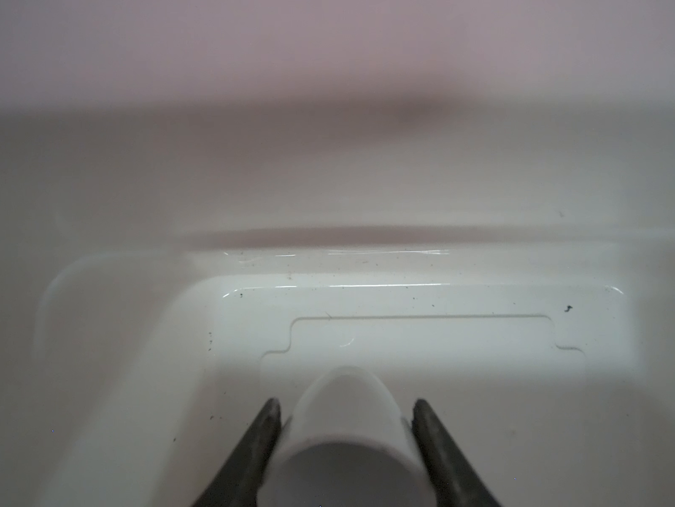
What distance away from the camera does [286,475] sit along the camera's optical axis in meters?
0.081

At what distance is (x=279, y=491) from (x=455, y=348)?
0.455 ft

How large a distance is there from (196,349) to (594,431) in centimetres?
26.1

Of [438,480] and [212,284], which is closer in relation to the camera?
[438,480]

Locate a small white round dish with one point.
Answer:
(345, 423)

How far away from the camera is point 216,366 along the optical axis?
188 mm

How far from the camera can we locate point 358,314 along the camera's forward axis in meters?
0.186

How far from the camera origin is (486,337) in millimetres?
182

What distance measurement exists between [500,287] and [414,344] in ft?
0.219

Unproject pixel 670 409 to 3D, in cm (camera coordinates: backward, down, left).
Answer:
(-16.2, 8.6, -19.7)

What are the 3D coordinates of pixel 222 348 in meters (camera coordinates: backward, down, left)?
(-0.188, 0.058, 0.075)

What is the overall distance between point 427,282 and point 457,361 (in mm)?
52

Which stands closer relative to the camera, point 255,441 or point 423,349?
point 255,441

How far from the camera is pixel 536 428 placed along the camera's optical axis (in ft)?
0.584

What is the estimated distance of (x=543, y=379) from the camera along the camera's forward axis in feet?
0.589

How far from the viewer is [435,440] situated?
7.3 centimetres

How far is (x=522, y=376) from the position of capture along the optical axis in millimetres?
180
